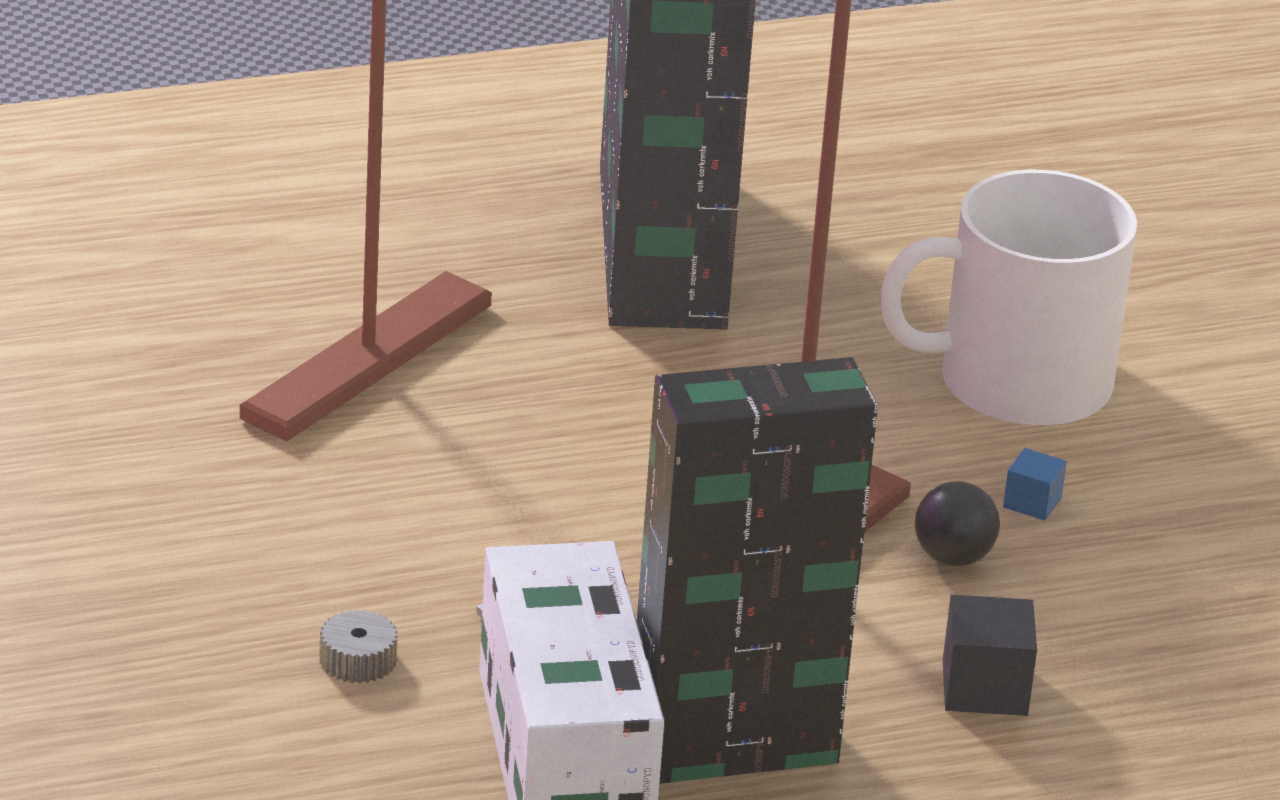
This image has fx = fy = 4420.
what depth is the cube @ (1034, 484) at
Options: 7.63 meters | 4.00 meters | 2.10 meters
2.10 meters
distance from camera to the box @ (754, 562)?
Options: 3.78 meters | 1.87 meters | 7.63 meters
1.87 meters
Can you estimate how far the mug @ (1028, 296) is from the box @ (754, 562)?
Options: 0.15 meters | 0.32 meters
0.32 meters
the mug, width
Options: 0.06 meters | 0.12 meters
0.12 meters
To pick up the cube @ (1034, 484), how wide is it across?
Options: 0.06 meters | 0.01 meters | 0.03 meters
0.03 meters
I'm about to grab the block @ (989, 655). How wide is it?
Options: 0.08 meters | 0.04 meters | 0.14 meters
0.04 meters
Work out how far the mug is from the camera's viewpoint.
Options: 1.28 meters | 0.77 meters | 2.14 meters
2.14 meters
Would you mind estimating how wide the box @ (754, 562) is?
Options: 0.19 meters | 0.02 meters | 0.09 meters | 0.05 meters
0.09 meters
